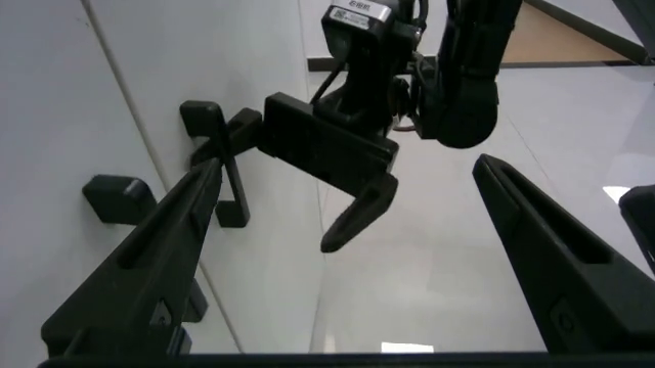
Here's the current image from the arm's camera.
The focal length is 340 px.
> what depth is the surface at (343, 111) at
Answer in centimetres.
Around 24.6 cm
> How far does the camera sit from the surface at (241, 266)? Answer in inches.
Around 12.7 in
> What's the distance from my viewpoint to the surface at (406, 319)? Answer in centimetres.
Around 82.9 cm
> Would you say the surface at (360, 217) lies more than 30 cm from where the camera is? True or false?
False
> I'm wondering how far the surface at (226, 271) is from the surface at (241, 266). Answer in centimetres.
Around 3.2 cm
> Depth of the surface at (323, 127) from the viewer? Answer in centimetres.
Around 24.2 cm
